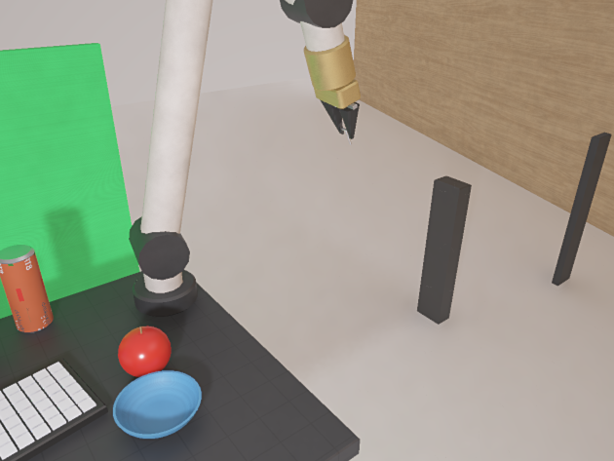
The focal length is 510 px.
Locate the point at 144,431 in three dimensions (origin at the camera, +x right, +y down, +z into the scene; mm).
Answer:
(-199, 247, 621)

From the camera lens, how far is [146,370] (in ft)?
2.235

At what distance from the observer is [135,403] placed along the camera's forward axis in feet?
2.155

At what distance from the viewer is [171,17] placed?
675 millimetres

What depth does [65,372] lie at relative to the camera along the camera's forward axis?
69.2 cm

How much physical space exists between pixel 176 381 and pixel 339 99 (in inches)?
19.24

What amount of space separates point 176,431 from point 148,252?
0.273 m

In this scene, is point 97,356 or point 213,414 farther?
point 97,356

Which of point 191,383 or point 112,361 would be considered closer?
point 191,383

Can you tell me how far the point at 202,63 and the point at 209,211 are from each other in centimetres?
218.8

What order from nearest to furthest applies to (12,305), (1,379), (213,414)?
(213,414)
(1,379)
(12,305)

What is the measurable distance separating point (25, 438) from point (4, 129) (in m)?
0.619

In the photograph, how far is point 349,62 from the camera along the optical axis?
2.598 ft

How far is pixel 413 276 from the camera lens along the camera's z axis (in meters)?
2.271

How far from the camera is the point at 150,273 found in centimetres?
79.0

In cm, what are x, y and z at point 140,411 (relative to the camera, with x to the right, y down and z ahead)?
(-21.3, 23.3, 64.9)

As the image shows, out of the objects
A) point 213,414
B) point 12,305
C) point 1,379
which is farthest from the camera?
point 12,305

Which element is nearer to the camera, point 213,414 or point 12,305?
point 213,414

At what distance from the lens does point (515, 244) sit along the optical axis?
2.540 metres

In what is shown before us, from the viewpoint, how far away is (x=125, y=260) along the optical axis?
4.005ft

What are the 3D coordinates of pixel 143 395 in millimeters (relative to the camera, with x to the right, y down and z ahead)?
(-216, 218, 668)

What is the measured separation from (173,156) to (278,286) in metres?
1.498

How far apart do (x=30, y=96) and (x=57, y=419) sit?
63.8 cm
